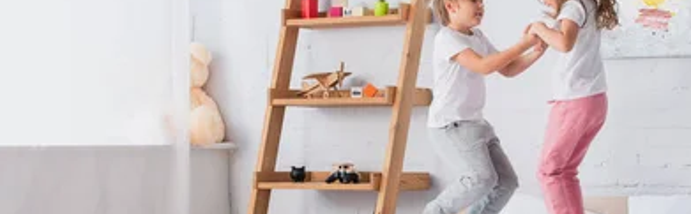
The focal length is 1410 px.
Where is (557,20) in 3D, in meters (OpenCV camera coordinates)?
(0.55, -0.22, 3.65)

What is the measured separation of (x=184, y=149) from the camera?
15.5 ft

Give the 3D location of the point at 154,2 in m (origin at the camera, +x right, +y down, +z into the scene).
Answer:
(-0.62, -0.34, 4.64)

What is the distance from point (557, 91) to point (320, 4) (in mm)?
1375

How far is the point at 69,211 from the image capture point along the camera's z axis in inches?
168

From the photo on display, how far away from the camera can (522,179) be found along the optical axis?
14.9 ft

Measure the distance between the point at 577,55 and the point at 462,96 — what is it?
0.42m

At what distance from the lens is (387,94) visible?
14.6ft

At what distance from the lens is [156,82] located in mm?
4643

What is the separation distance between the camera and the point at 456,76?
4.00m

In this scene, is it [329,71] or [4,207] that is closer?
[4,207]

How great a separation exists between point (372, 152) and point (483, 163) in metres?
0.99

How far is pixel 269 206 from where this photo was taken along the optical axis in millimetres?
5020

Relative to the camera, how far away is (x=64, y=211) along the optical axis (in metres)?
4.25

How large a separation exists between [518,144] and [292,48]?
2.81ft

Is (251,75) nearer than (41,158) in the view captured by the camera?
No

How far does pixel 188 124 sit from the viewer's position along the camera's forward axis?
15.6ft

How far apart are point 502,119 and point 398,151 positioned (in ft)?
1.22

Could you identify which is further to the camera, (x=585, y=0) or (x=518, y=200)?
(x=518, y=200)

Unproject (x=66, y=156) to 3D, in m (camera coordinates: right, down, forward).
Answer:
(-0.83, 0.15, 4.24)

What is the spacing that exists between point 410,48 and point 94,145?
1.03 m
